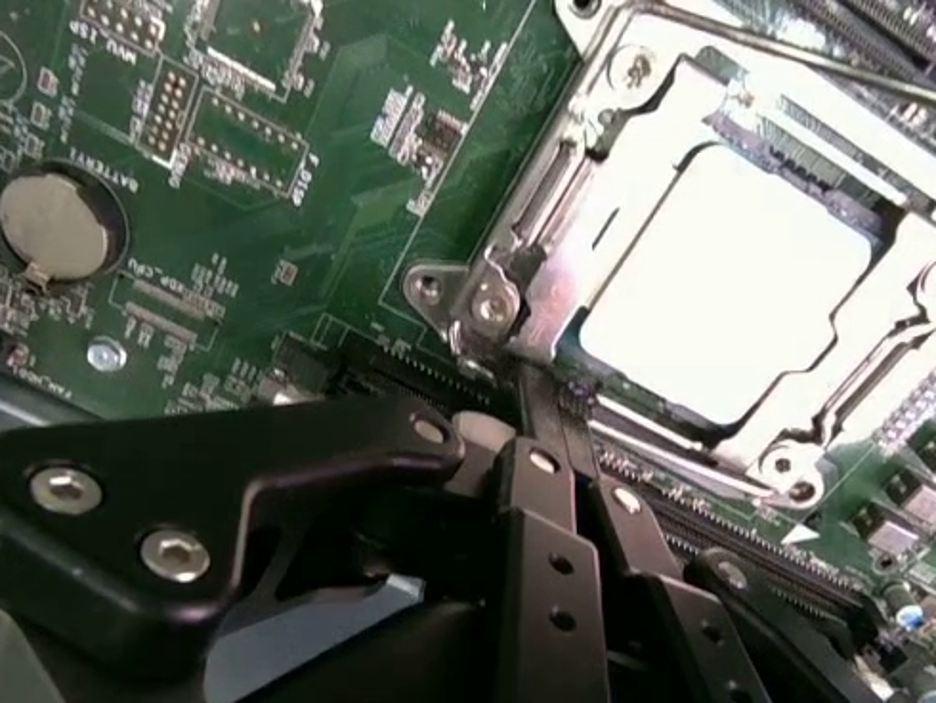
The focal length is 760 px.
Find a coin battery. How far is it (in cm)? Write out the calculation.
Location: (60, 222)
Endpoints: (4, 244), (116, 199)
Apparent size = √((116 - 4)² + (244 - 199)²) = 121 px
True size ≈ 2.3 cm
Distance from the camera = focal length · true size / apparent size = 760 · 2.3 / 121 = 14.4 cm
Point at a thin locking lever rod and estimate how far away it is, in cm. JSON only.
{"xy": [852, 75], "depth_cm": 12.4}
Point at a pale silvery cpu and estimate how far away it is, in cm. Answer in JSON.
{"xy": [724, 270], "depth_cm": 13.5}
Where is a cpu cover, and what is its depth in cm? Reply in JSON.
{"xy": [543, 211], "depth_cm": 13.4}
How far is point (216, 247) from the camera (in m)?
0.146
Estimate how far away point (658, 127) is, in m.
0.125
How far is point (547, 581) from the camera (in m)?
0.087
